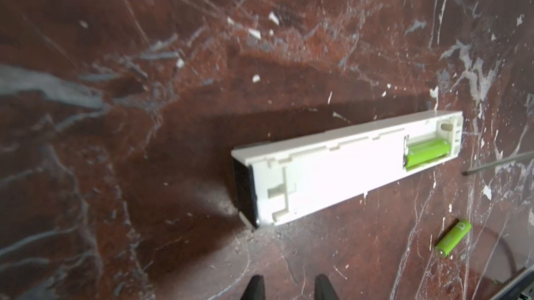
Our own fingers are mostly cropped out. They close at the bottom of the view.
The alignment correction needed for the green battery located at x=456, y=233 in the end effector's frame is 15.4 centimetres right and 6.9 centimetres down.
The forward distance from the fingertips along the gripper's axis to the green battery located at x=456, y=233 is 10.0 centimetres.
